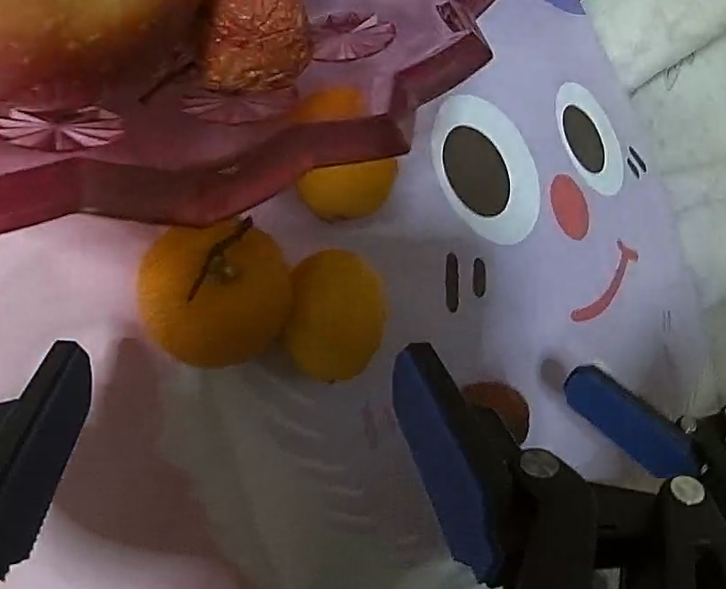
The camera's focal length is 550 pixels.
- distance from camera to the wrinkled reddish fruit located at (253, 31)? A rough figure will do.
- It's about 104 millimeters away.
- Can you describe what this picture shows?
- Blue and black gripper fingers are near some orange and yellow fruits lying on a pale surface with a cartoon face, beside a reddish see-through tray holding more fruit.
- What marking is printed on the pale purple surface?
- A smiling cartoon face
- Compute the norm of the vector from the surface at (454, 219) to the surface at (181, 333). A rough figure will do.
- That's roughly 125 millimeters.
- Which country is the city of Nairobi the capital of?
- Nairobi is the capital of Kenya.
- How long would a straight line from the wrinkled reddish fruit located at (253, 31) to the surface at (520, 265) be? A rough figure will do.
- Approximately 161 millimeters.
